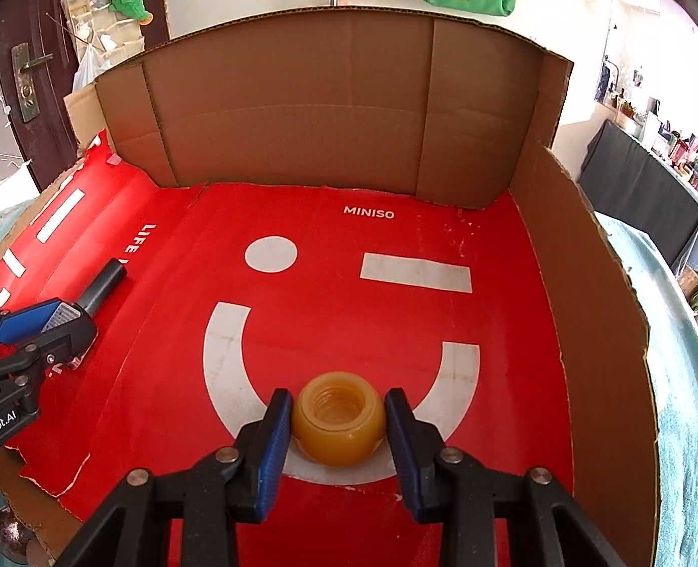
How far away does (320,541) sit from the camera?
0.278ft

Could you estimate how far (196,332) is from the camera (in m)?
0.145

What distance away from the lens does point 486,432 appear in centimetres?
11.3

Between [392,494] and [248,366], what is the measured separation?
0.085m

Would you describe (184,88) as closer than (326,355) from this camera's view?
No

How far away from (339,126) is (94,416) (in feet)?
0.753

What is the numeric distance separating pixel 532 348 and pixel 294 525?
0.425ft

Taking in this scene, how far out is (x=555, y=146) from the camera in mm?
141

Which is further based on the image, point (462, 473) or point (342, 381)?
point (342, 381)

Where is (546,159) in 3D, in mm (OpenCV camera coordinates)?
(112, -74, 140)

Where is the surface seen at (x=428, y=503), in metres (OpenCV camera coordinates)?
(0.020, 0.051, 0.057)

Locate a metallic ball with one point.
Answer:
[10,529]

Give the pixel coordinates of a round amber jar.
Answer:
(339, 421)

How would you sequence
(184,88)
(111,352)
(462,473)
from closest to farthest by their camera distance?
1. (462,473)
2. (111,352)
3. (184,88)

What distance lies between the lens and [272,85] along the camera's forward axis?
17.3cm

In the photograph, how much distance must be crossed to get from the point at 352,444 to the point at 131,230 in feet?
0.783

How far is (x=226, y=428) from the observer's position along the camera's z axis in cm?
11.4

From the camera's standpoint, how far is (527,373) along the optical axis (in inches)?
4.76

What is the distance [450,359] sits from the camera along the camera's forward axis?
140 millimetres
